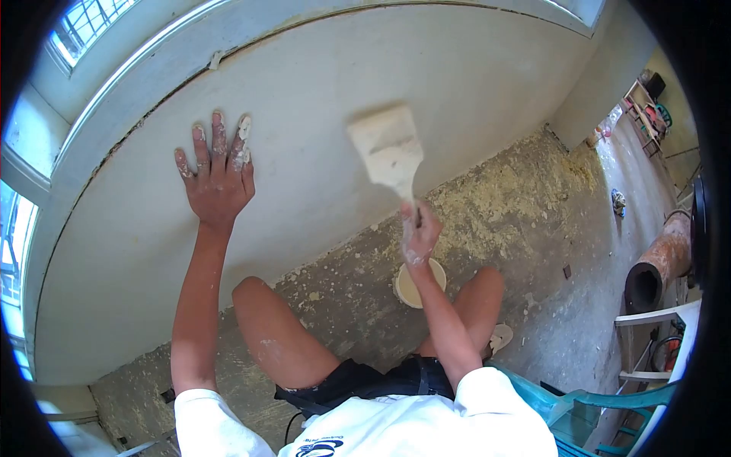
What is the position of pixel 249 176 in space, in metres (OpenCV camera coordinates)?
(-0.129, -0.068, 0.268)

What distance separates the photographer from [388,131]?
298mm

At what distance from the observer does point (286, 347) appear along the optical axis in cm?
40.4

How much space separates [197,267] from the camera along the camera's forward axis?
0.260 metres

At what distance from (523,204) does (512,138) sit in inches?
13.73

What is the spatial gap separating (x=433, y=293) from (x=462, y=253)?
504 mm

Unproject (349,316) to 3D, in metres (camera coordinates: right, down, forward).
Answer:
(-0.010, 0.288, 0.751)

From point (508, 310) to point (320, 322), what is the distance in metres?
0.709

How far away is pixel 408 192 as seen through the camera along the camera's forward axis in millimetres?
347

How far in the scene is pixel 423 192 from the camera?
84.3cm

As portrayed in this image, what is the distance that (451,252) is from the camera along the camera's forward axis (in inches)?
31.20

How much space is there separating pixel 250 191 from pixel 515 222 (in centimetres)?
96.4

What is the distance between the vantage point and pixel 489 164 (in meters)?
0.881

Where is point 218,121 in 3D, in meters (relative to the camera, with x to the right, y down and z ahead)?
(-0.131, -0.107, 0.183)

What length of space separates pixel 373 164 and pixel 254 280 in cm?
36.1

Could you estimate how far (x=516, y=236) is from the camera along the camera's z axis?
79.0 cm

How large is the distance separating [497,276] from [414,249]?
34.0cm

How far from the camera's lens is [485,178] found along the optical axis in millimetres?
857
